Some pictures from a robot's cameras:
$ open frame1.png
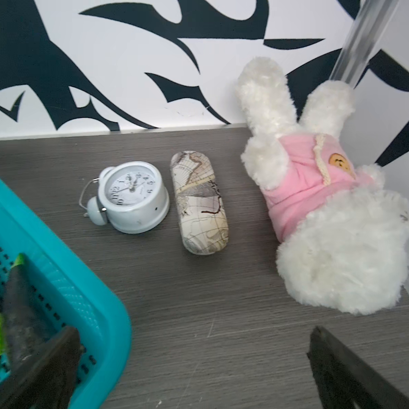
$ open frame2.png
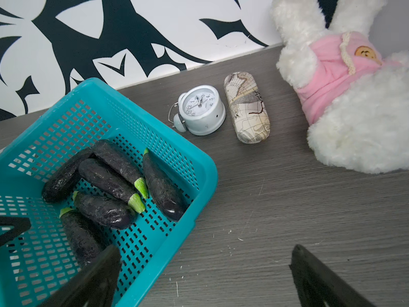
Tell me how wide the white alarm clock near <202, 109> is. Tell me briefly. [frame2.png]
Looks like 9.7 centimeters.
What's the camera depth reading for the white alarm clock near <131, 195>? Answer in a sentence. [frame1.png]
The depth is 29.2 centimeters.
